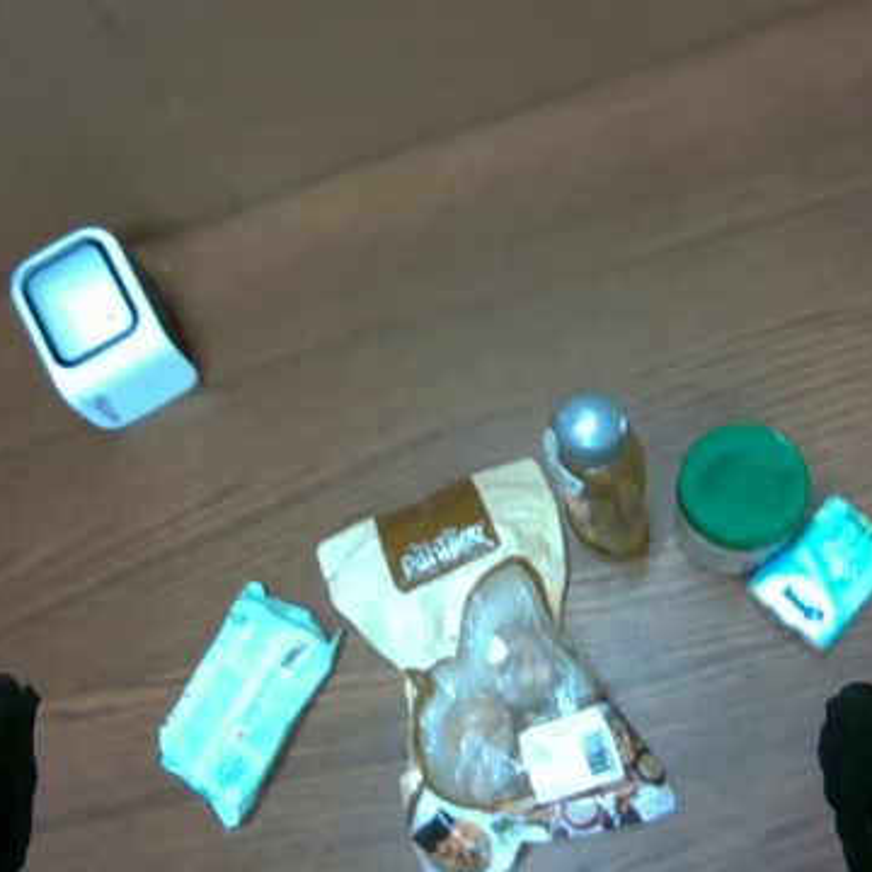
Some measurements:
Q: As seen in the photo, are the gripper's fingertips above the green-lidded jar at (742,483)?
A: no
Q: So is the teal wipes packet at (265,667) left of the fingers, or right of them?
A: left
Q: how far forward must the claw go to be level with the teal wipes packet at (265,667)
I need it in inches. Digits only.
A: 12
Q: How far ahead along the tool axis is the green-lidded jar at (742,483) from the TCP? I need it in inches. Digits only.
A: 11
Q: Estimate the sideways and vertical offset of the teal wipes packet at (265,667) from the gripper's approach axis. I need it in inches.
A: left: 5 and down: 11
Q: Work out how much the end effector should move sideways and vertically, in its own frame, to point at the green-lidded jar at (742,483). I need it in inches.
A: right: 6 and down: 5
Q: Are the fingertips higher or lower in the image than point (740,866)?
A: higher
